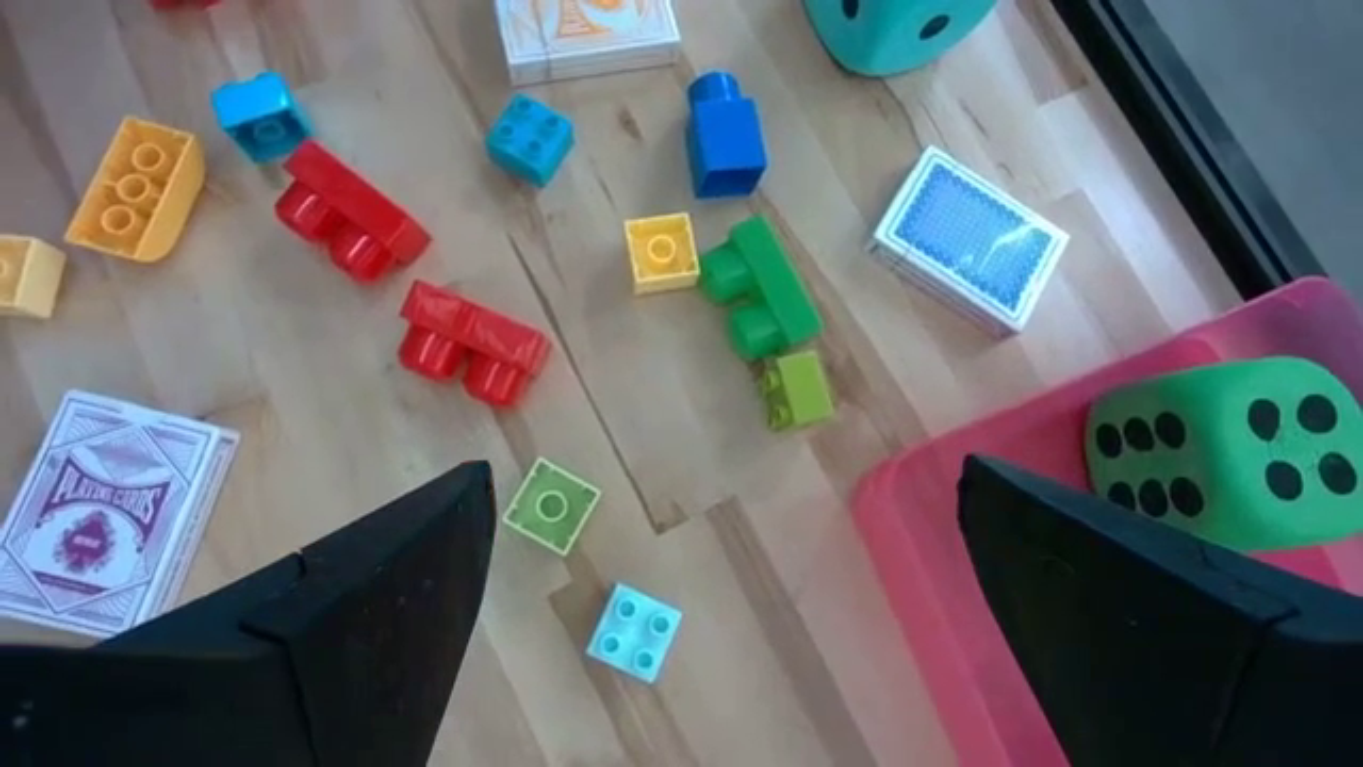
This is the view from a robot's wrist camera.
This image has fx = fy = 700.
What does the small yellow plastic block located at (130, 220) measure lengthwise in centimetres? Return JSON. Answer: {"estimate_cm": 6.3}
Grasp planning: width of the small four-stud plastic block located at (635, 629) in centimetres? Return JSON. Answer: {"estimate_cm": 3.1}
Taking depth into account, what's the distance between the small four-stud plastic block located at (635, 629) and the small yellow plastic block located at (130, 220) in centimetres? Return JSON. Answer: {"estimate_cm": 29.4}
